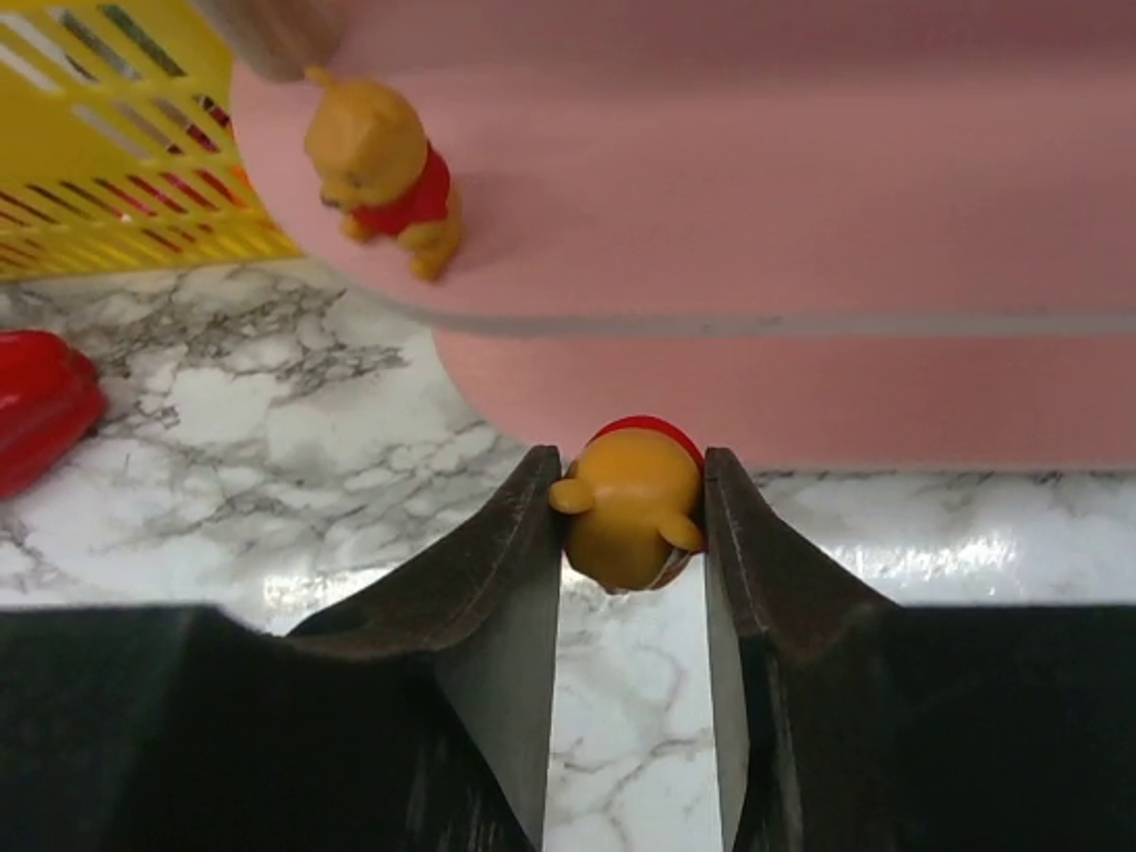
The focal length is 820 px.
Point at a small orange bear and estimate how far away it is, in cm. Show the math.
Location: (384, 177)
Opposite edges: (325, 201), (428, 143)
Apparent span = √((428 − 325)² + (201 − 143)²) = 118 px
Real span ≈ 2.6 cm
Depth = focal length × real span ÷ apparent span = 820 × 2.6 ÷ 118 = 18.1 cm
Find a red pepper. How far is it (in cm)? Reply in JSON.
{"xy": [52, 401], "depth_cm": 38.1}
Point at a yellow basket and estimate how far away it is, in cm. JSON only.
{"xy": [121, 177], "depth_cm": 33.1}
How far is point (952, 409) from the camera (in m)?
0.352
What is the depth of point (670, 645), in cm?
35.8
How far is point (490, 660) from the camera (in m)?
0.077
